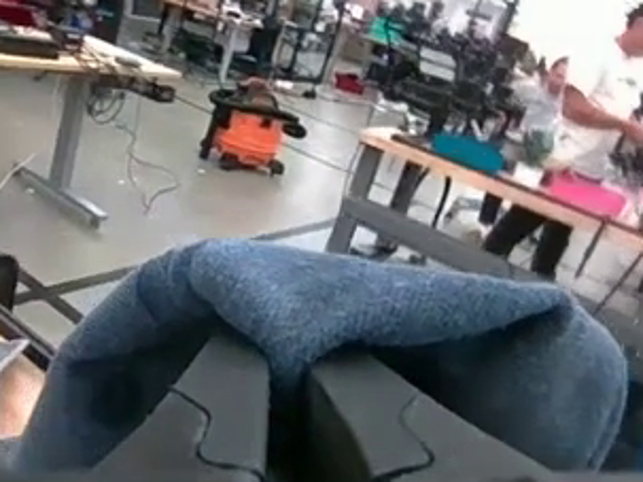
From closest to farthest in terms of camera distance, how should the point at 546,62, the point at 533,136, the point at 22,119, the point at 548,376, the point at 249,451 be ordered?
the point at 249,451 < the point at 548,376 < the point at 533,136 < the point at 546,62 < the point at 22,119

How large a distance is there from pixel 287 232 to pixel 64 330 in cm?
172.1

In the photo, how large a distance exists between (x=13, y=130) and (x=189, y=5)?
8.041ft

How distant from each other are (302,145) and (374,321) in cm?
547.0

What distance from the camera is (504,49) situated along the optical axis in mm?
3360

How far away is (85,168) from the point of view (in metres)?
3.690

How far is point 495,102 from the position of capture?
3.149m

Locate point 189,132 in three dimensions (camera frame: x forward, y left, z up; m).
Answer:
(4.947, 0.976, 0.798)

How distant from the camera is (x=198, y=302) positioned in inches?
3.91

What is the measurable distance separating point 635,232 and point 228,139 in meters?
2.648

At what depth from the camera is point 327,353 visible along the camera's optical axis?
8.8 centimetres

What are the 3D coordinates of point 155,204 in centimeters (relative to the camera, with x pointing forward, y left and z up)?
(357.9, 89.0, 19.3)

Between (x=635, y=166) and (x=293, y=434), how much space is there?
10.166 ft

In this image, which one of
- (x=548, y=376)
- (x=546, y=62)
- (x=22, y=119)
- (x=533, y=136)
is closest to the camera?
(x=548, y=376)

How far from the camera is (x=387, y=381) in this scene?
0.263 ft

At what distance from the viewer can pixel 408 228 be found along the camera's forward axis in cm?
285.9

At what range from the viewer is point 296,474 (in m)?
0.091

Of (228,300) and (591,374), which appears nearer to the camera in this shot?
(228,300)

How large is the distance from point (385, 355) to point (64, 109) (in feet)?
10.743

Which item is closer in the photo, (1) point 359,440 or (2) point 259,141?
(1) point 359,440

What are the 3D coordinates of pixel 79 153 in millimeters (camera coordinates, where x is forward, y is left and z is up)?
(3855, 1425, 513)

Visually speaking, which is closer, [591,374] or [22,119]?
[591,374]

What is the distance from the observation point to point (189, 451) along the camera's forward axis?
0.062 m
